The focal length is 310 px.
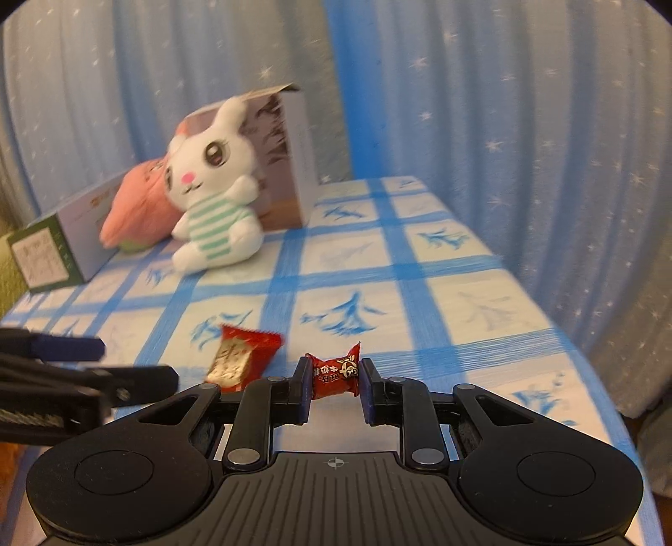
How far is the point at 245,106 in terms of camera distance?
307mm

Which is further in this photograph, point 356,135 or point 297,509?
point 356,135

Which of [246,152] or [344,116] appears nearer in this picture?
[246,152]

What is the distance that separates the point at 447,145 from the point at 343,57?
0.815 feet

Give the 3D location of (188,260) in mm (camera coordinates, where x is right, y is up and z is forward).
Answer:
(-164, 34, 325)

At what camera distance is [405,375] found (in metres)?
0.202

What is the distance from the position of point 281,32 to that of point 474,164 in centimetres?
41.4

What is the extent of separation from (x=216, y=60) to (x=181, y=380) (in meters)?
0.644

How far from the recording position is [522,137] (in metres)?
0.433

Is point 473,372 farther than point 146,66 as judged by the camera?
No

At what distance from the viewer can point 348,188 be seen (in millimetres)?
519

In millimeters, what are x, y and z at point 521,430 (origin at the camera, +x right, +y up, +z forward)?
(44, -33, 59)

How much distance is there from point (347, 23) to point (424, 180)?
0.342m

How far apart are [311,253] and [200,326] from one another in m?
0.146

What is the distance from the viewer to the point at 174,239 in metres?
0.456

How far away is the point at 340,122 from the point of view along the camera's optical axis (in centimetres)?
51.8

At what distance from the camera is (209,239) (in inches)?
12.61

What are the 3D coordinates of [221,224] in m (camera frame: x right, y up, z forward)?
(-0.121, 0.069, 0.314)

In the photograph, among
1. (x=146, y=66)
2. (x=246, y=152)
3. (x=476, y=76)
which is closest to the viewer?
(x=246, y=152)

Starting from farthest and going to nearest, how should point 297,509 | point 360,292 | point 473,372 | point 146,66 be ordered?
point 146,66 → point 360,292 → point 473,372 → point 297,509

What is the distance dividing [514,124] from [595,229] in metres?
0.312

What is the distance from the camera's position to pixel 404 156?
54.8 cm

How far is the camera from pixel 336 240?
365 millimetres
